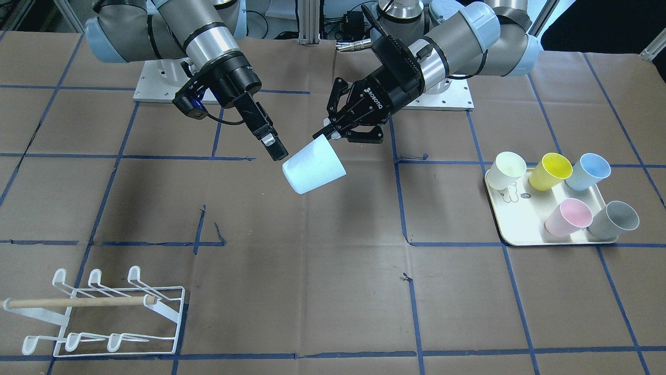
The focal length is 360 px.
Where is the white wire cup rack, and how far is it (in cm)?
(139, 319), 75.0 cm
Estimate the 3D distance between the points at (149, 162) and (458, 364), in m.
0.87
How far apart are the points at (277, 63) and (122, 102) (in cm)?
46.4
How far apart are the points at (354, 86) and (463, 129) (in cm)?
57.4
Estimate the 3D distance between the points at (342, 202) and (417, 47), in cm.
44.6
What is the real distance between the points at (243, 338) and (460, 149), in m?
0.73
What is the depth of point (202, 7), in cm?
53.7
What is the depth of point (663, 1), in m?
1.81
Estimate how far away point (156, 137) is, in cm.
98.7
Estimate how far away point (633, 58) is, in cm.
123.0
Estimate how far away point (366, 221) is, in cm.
88.9
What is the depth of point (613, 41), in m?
2.00
